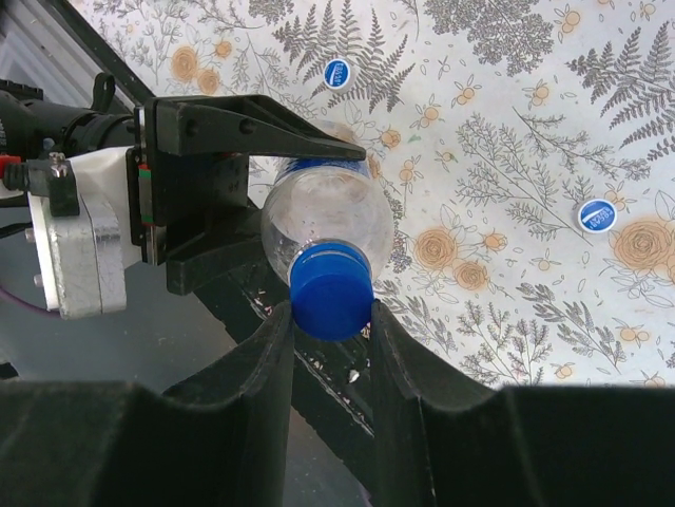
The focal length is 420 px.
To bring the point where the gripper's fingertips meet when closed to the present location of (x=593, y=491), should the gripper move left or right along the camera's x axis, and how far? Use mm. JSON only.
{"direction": "right", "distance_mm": 20}

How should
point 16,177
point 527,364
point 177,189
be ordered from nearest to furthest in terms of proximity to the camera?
point 16,177 < point 177,189 < point 527,364

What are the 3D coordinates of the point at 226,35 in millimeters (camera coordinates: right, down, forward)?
(-124, -247, 456)

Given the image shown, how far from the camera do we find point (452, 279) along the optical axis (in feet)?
1.32

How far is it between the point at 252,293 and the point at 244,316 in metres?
0.03

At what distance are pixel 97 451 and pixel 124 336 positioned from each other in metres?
0.62

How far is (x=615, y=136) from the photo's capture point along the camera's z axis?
33.8cm

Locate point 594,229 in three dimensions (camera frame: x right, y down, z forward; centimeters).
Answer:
(21.5, -2.4, 34.5)

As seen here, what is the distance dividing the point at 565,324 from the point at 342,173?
284mm

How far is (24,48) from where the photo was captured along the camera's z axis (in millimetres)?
582

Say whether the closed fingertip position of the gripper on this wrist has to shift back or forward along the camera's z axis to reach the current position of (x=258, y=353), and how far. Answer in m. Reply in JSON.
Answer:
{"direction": "back", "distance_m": 0.053}

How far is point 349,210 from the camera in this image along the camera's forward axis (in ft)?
0.61

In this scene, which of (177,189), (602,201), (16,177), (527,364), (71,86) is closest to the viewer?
(16,177)

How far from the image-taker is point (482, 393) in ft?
0.23

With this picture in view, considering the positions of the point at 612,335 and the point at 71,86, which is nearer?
the point at 612,335

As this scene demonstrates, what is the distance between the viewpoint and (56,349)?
63.7 centimetres

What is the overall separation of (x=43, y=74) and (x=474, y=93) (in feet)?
1.91

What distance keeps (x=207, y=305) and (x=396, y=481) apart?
18.85 inches

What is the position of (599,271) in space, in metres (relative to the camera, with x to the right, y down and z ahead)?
(0.226, 0.012, 0.355)

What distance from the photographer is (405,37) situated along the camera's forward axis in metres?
0.39

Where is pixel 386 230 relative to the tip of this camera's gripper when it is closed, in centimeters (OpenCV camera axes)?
(2.4, -3.2, 4.8)

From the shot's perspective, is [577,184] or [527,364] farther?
[527,364]

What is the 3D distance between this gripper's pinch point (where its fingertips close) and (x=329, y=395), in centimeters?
34.8

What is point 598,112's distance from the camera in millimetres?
340

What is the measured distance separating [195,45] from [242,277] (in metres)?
0.27

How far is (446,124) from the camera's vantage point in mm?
384

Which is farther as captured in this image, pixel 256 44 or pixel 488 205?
pixel 256 44
